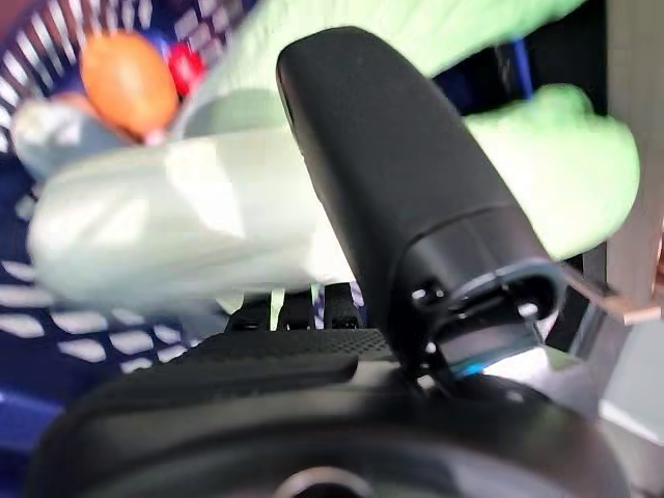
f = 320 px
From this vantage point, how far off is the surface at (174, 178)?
~10.5 centimeters
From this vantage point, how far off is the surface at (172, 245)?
~10.5 centimeters
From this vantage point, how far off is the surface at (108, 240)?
~10.2 centimeters
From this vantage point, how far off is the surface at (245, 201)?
~10.3 centimeters
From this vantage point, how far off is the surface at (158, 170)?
~10.7 centimeters
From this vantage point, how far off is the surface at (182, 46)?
~30.1 centimeters
